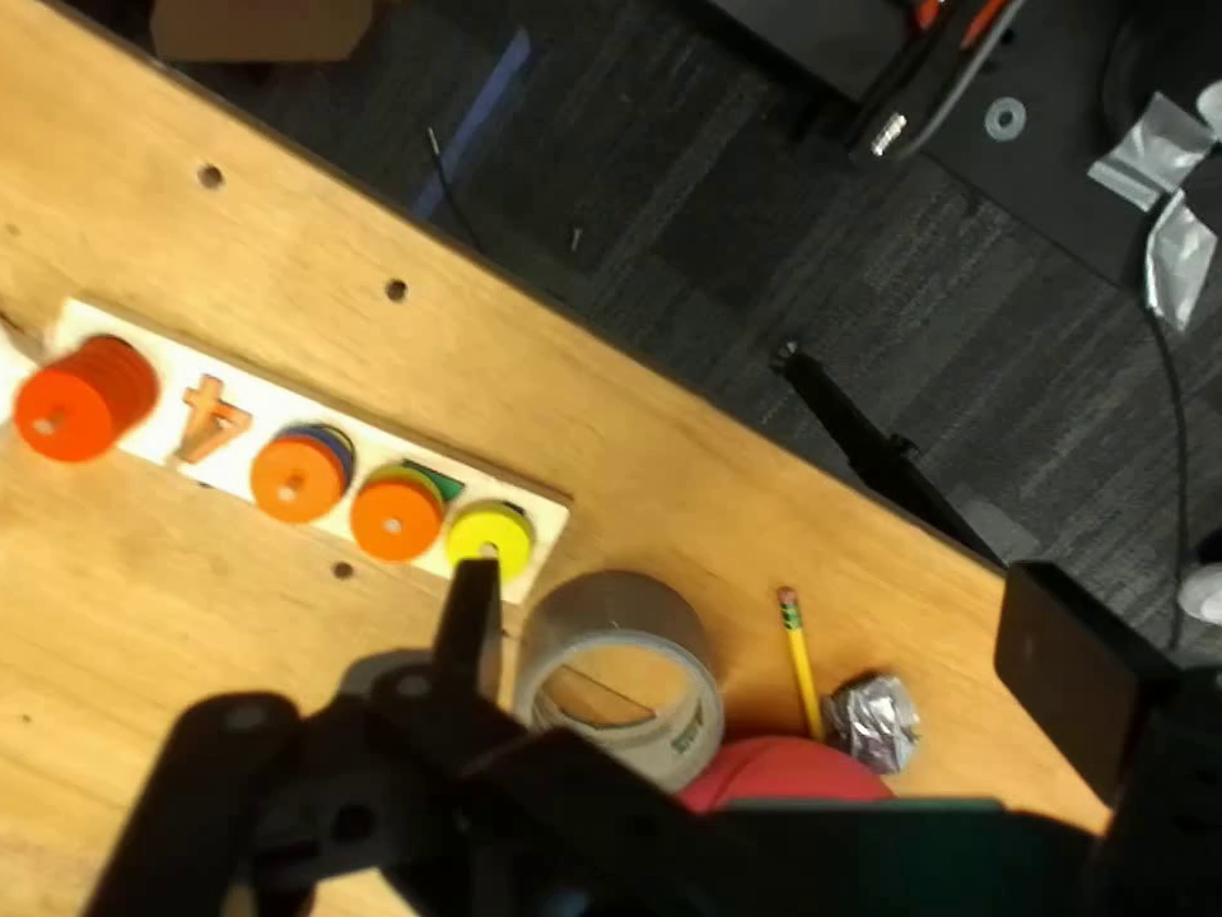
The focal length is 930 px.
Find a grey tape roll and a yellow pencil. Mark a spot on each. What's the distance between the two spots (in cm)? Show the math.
Grey tape roll: at (610, 609), depth ≈ 38.8 cm
Yellow pencil: at (786, 594), depth ≈ 42.0 cm
Gap in the image plane ≈ 8.0 cm
Depth gap = 42.0 − 38.8 = 3.2 cm
Distance = √(gap in the image plane² + depth gap²) = √(8.0² + 3.2²) = 8.6 cm
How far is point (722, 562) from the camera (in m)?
0.416
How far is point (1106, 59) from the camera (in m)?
0.438
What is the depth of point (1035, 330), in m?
1.343
